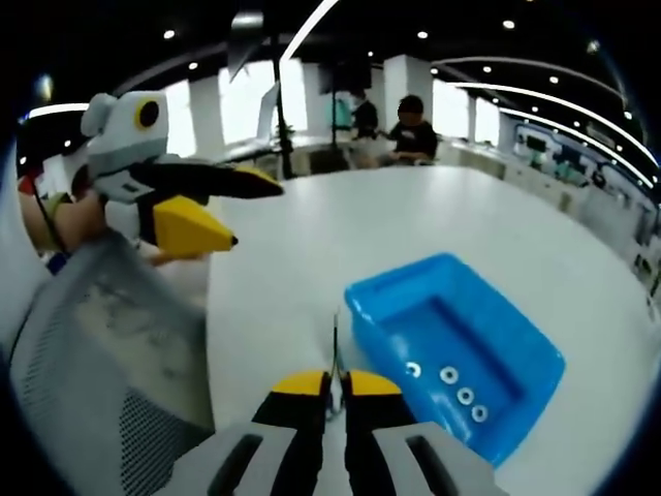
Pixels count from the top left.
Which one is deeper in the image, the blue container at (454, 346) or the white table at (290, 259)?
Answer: white table
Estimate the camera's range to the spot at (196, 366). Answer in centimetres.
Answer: 16.6
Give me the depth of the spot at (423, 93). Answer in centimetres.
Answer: 262.8
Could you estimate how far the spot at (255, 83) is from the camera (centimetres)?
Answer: 260.2
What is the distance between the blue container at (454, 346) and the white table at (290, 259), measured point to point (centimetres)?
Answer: 23.1
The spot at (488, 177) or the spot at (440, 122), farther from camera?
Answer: spot at (440, 122)
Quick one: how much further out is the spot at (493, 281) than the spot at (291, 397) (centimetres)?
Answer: 16.2
